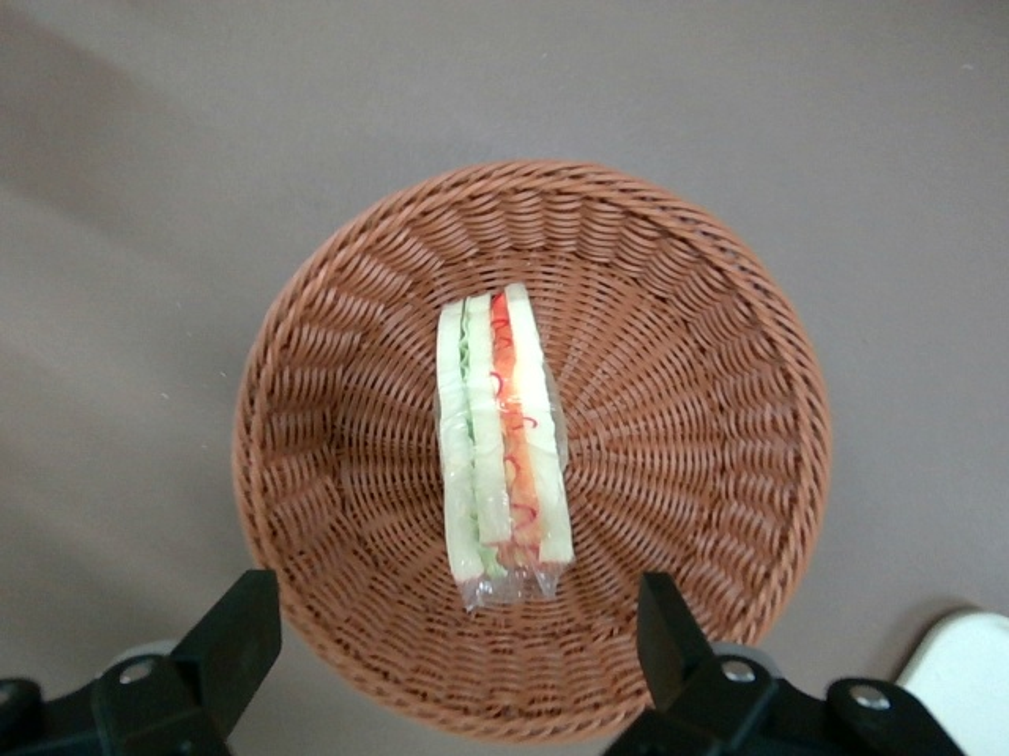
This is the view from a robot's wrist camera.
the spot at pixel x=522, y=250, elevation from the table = 1.7 centimetres
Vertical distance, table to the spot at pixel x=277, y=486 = 3.8 centimetres
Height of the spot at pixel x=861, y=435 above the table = 0.0 centimetres
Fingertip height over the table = 19.0 centimetres
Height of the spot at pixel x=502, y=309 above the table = 4.7 centimetres
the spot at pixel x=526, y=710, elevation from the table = 4.7 centimetres
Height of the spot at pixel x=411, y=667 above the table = 3.9 centimetres
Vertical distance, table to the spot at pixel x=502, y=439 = 9.4 centimetres
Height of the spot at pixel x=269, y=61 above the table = 0.0 centimetres
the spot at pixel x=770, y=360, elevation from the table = 4.8 centimetres
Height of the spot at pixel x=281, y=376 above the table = 4.4 centimetres
